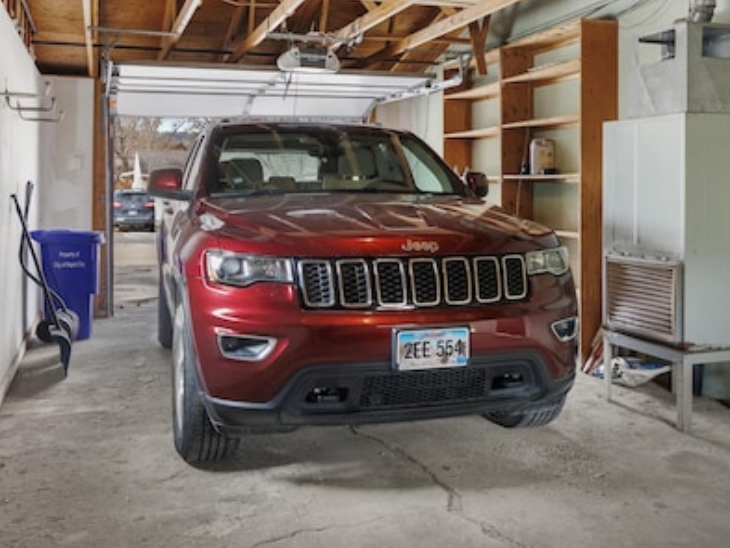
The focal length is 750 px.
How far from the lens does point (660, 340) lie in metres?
3.91

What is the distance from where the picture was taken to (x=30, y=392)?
14.7 feet

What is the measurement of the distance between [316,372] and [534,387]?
838 millimetres

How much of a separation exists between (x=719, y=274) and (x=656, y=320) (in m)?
0.40

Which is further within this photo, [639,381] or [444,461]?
[639,381]

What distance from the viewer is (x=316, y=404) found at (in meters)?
2.65

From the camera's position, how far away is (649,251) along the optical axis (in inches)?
159

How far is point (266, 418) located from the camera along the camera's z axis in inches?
105

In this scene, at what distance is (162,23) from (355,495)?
5.76 metres

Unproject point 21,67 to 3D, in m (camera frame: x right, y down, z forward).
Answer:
(-2.39, -1.44, 5.31)

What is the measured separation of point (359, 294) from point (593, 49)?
3.40 metres

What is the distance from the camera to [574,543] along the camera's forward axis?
251cm

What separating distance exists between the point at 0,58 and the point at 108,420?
83.8 inches

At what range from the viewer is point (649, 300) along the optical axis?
399 cm

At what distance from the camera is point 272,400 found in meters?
2.63

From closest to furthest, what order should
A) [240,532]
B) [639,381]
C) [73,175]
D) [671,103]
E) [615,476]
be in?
[240,532]
[615,476]
[671,103]
[639,381]
[73,175]

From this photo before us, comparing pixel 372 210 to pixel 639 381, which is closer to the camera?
pixel 372 210

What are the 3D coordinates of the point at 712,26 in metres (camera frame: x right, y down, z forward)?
(1.81, -1.29, 3.80)

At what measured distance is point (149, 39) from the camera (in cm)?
762

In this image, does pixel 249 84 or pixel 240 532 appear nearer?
pixel 240 532

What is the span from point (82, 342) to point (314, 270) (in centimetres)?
389

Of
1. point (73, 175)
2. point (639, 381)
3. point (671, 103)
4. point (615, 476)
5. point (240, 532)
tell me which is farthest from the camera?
point (73, 175)

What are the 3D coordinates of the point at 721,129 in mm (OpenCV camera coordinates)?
(1832, -743, 3762)
